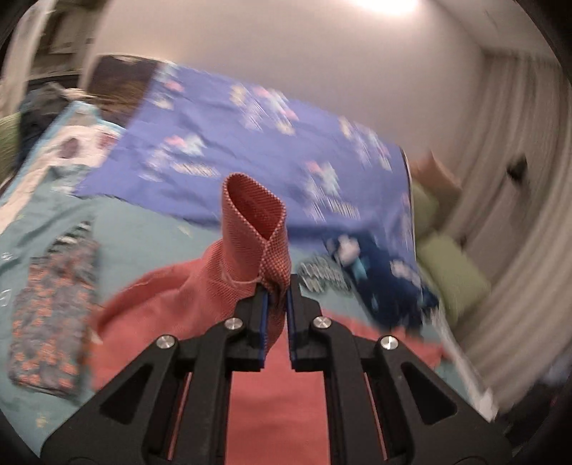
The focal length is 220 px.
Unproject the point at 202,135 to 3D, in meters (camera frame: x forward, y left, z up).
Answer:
(0.798, 0.297, 0.364)

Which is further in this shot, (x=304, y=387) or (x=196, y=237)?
(x=196, y=237)

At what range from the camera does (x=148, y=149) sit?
68.0cm

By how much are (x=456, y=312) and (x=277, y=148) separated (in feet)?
3.777

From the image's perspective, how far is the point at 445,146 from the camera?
4.034 ft

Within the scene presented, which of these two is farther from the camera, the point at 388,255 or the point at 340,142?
the point at 340,142

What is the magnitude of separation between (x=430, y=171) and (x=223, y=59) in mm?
1368

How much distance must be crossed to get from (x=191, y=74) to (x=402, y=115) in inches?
48.80

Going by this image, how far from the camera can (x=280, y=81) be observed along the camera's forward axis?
3.216ft

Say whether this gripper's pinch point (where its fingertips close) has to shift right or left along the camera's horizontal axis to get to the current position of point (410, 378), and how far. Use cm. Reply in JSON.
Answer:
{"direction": "right", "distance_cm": 4.4}

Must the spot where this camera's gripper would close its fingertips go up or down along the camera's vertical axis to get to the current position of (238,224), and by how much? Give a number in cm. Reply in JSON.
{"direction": "up", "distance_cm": 3.6}

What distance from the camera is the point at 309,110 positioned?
3.322 ft

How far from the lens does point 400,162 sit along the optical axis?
1147mm

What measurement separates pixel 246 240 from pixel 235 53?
3.933 ft

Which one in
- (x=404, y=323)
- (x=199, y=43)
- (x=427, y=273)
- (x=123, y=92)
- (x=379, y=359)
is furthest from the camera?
(x=427, y=273)

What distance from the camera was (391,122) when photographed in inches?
44.76

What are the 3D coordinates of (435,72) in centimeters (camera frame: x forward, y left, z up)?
(93.5, -110.2, 107.2)

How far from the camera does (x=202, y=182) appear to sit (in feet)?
2.150

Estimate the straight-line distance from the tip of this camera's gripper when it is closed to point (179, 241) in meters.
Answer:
0.315

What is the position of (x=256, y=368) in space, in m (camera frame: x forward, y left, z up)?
(0.066, 0.007, -0.050)

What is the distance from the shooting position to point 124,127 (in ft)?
2.296

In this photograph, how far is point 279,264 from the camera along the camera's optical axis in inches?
4.10

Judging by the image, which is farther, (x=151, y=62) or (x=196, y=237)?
(x=151, y=62)

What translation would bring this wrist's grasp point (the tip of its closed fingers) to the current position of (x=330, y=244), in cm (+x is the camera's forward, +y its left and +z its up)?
(49.4, -15.4, -1.6)

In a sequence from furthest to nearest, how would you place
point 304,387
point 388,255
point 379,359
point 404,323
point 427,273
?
1. point 427,273
2. point 388,255
3. point 404,323
4. point 304,387
5. point 379,359

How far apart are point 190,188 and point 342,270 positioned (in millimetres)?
486

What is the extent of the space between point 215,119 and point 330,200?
23.23 inches
